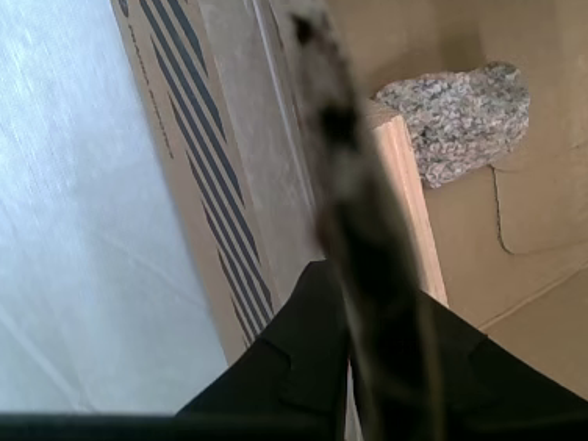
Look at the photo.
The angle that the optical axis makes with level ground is 69°.
